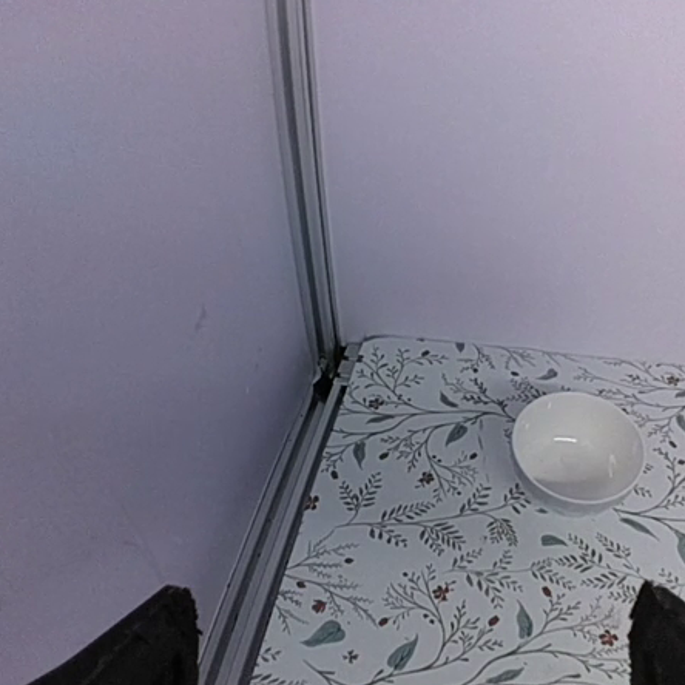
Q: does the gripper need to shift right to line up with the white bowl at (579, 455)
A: yes
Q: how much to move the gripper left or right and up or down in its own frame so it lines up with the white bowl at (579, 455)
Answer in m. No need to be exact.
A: right 0.15 metres, then down 0.19 metres
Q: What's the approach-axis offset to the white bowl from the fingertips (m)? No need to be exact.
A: roughly 0.31 metres
